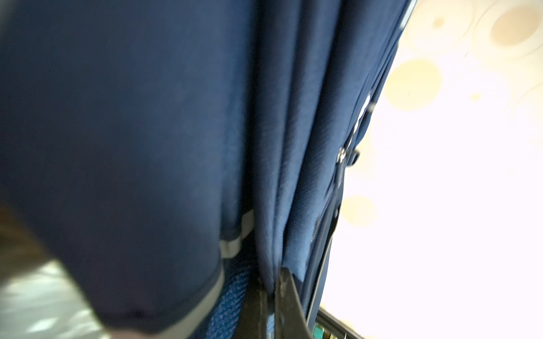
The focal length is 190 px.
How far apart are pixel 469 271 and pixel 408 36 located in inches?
21.55

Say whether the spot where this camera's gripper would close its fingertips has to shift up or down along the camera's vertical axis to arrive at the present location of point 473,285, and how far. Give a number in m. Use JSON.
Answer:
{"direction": "down", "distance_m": 0.222}

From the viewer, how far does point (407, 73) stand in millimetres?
431

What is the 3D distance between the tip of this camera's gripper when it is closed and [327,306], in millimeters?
830

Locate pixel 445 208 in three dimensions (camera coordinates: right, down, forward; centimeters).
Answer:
(42.7, 9.1, 46.0)

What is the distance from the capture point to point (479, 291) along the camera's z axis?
46.9 centimetres

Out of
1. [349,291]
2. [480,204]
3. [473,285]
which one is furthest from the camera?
[349,291]

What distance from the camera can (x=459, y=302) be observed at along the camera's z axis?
499 millimetres

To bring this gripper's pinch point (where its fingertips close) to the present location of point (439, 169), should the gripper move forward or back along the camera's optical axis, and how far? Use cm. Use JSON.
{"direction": "forward", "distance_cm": 35.1}

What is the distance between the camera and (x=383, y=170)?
510mm

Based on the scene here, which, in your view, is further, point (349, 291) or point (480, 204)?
point (349, 291)

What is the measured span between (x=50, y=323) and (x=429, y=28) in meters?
0.615

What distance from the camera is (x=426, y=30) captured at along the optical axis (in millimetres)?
398

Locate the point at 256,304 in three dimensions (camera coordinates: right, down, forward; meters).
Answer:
(-0.005, 0.046, 0.069)

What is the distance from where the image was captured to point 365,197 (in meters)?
0.555

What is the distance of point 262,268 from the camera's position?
0.265 feet

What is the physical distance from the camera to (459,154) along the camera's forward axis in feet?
1.378

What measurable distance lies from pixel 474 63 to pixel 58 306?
24.22 inches

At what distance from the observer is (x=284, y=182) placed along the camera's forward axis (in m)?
0.078

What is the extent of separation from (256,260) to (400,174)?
53.6cm

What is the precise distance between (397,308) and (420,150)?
476 millimetres

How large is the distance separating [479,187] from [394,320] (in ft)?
1.533

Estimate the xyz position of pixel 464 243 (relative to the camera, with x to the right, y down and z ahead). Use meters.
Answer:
(0.473, 0.170, 0.459)

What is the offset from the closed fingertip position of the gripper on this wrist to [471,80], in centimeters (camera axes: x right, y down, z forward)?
(40.5, -21.8, 28.6)

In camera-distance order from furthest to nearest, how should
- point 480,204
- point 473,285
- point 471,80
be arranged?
point 473,285 → point 480,204 → point 471,80

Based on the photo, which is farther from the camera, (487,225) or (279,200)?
(487,225)

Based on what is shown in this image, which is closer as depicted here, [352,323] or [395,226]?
[395,226]
